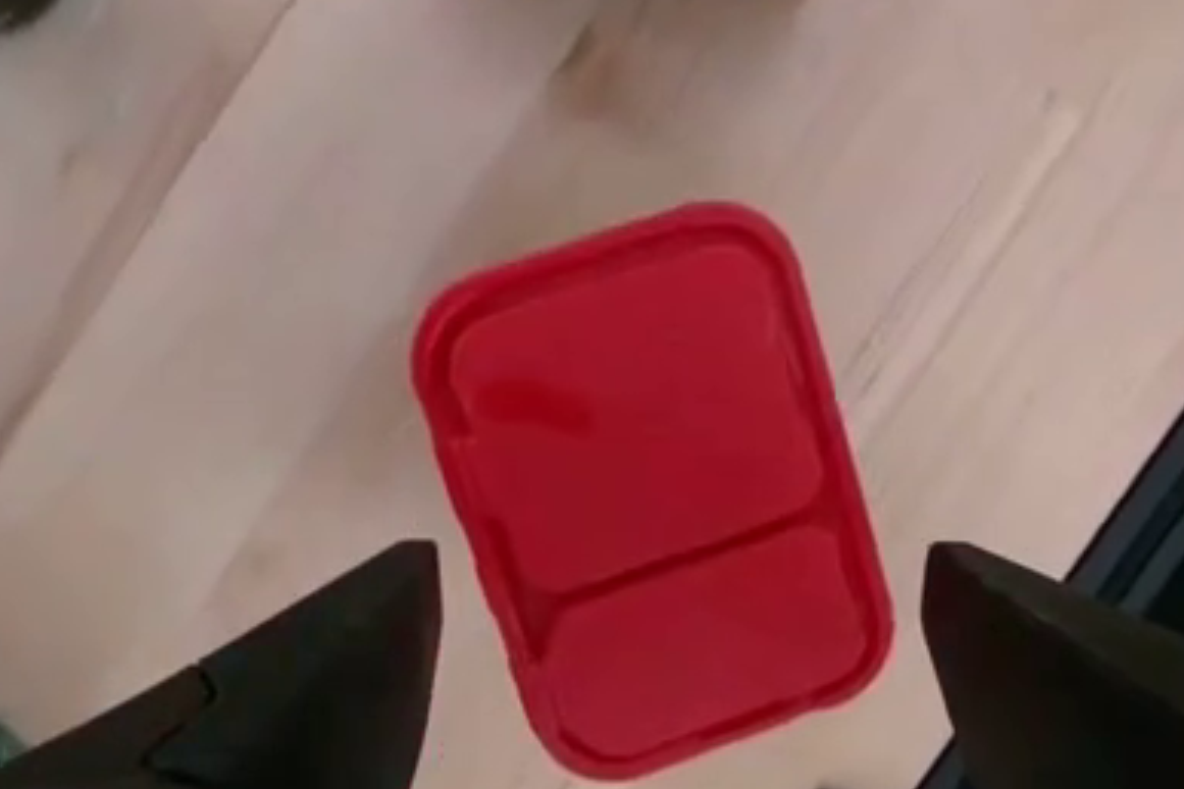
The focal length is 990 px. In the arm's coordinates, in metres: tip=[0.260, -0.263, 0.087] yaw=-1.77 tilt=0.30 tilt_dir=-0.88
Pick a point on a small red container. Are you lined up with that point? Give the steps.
Small red container: pixel (653, 487)
Spot straight below the gripper: (663, 567)
Error right in the image ≈ -0.001 m
Error up in the image ≈ 0.010 m
Image right, in the arm's axes = (cos(yaw), sin(yaw)) = (cos(-1.77), sin(-1.77)) = (-0.198, -0.980)
Image up, in the arm's axes = (-sin(yaw), cos(yaw)) = (0.980, -0.198)
Move = error right * image right + error up * image up = -0.001 * (-0.198, -0.980) + 0.010 * (0.980, -0.198) = (0.010, -0.001) m
New position = tip + move = (0.260, -0.263) + (0.010, -0.001) = (0.270, -0.264) m
Length of the move = sqrt(0.010^2 + (-0.001)^2) = 0.010 m
Lined up (within 0.02 m)? 0.010 < 0.02, so yes
